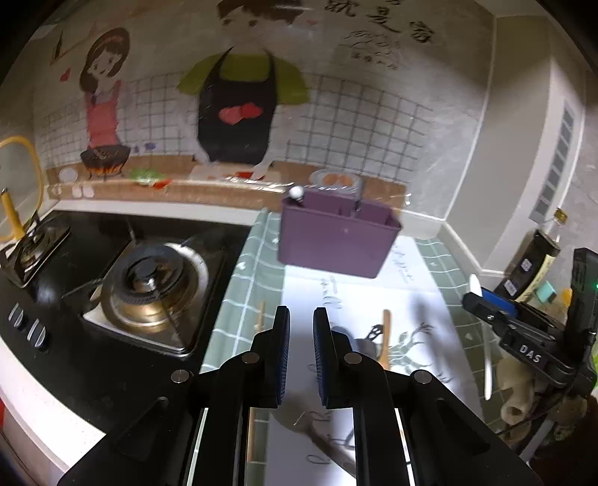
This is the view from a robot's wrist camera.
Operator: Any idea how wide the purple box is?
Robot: 17.6 cm.
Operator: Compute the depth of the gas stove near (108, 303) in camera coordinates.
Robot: 24.6 cm.
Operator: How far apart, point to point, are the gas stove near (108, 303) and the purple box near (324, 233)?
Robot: 34.7 cm.
